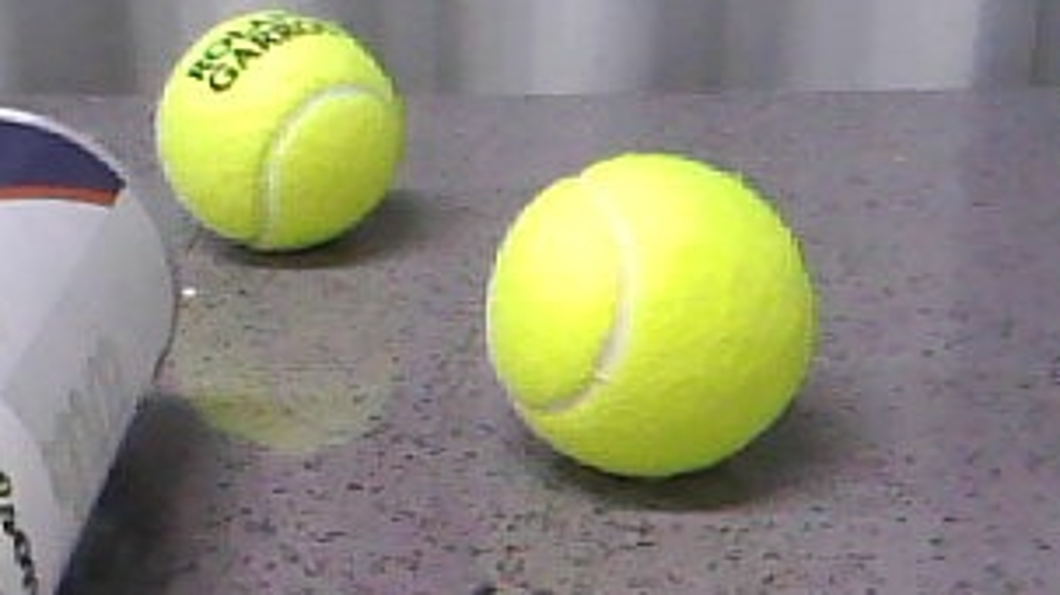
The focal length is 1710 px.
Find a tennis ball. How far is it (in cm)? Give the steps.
Position in the image: (655, 309)
Edge pixels: (488, 315), (816, 315)
Apparent size = 816 - 488 = 328 px
True size: about 6.4 cm
Depth = focal length * true size / apparent size = 1710 * 6.4 / 328 = 33.4 cm
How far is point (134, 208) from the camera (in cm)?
33.7
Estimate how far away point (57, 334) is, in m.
0.28
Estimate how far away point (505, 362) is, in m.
0.34
